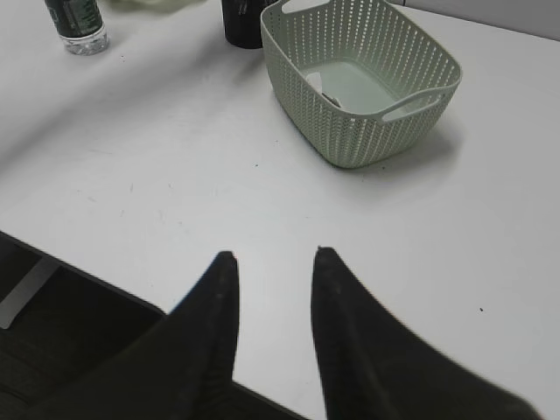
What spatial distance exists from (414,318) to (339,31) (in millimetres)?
363

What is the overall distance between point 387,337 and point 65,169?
1.480 ft

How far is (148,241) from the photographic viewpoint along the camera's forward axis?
0.396 m

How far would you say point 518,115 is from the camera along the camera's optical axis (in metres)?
0.505

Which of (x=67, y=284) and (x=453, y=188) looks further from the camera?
(x=67, y=284)

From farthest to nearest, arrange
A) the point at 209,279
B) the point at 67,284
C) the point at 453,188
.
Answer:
the point at 67,284 → the point at 453,188 → the point at 209,279

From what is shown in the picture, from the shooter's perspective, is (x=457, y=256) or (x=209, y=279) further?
(x=457, y=256)

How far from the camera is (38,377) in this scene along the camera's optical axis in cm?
101.5

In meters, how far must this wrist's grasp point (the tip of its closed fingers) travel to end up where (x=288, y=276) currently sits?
0.257

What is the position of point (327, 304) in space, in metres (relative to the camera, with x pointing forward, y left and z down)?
(0.096, -0.010, 0.025)

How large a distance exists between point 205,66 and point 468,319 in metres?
0.425

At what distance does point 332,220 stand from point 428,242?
0.291ft

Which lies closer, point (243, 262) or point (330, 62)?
point (243, 262)

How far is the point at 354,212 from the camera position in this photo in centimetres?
41.7

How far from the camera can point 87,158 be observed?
461 mm

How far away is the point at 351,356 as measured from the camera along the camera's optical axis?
74 millimetres

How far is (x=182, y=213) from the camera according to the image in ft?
1.366

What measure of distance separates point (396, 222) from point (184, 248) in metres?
0.200

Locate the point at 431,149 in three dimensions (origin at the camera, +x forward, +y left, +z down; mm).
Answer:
(470, -164, -50)

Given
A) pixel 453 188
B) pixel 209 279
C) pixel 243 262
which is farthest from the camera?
pixel 453 188

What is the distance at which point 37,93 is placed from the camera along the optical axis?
527mm

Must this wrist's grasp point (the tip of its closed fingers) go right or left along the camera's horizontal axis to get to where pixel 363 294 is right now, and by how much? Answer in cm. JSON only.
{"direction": "right", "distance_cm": 1.9}

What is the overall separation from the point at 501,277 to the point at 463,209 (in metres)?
0.075

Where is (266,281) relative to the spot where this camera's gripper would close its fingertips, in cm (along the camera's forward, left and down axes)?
(25.0, 1.2, 4.9)

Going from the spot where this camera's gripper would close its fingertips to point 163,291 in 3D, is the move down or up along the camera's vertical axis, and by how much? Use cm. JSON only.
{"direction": "down", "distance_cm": 5.7}

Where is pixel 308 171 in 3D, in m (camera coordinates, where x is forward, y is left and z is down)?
(0.449, -0.028, -0.024)

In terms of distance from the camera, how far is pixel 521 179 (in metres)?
0.442
